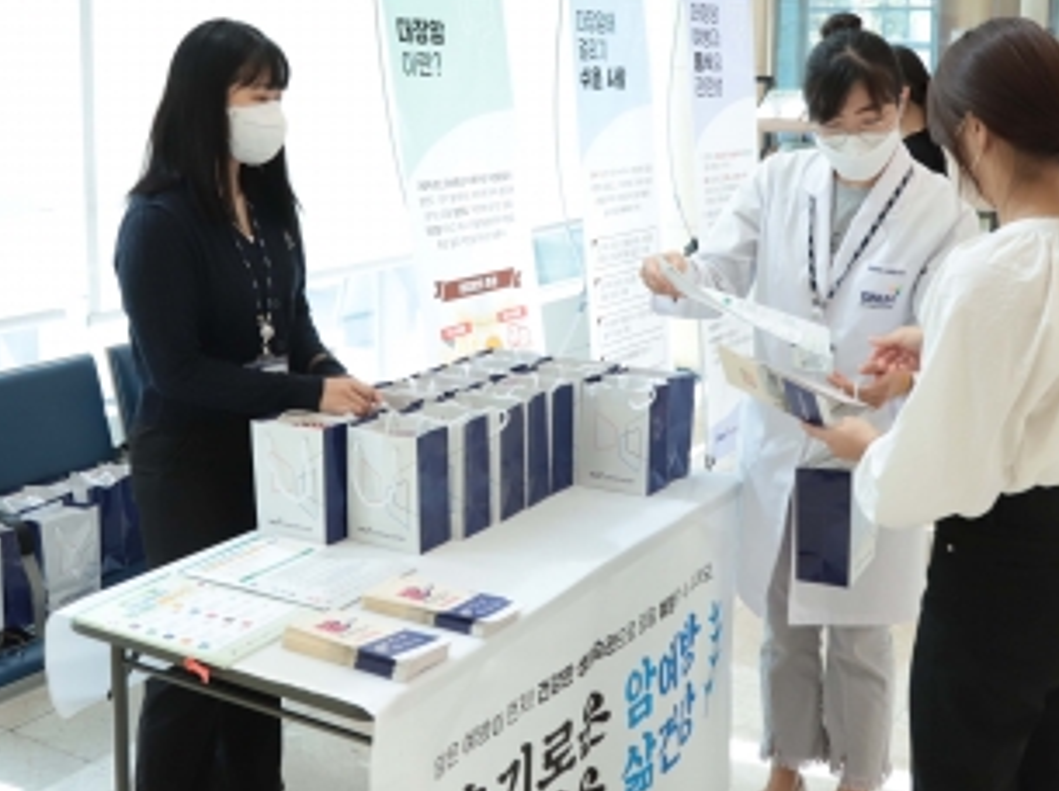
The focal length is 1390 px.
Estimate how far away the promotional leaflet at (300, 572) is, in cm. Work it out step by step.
Edges: (195, 559), (397, 576)
Actual size ~ 32.5 cm
Apparent size = sqrt((397 - 195)**2 + (576 - 559)**2) = 203 px
Depth = focal length * actual size / apparent size = 1390 * 32.5 / 203 = 222.5 cm
